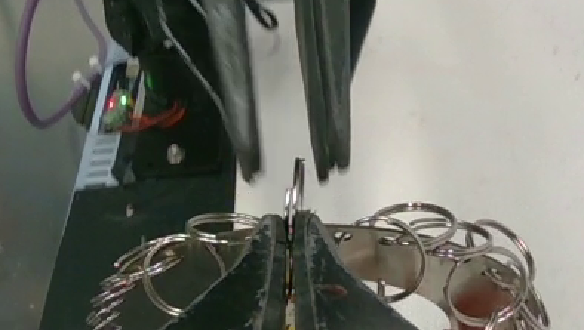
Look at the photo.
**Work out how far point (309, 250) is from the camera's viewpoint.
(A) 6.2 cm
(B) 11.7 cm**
B

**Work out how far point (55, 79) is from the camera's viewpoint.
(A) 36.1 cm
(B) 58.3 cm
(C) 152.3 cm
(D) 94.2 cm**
B

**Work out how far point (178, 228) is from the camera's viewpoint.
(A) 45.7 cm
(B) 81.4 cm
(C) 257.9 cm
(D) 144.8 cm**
A

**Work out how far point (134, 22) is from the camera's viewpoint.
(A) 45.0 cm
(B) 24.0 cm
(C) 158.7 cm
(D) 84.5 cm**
A

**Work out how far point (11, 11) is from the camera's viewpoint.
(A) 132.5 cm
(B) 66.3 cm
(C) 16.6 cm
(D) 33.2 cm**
B

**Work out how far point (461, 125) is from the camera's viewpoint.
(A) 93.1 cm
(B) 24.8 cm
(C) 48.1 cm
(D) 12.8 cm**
C

